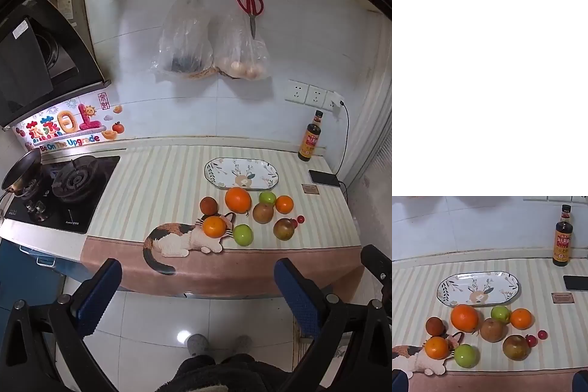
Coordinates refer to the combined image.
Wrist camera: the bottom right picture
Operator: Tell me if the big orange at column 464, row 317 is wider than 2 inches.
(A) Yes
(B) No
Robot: A
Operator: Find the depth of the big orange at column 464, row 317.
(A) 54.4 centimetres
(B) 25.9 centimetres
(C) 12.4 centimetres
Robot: A
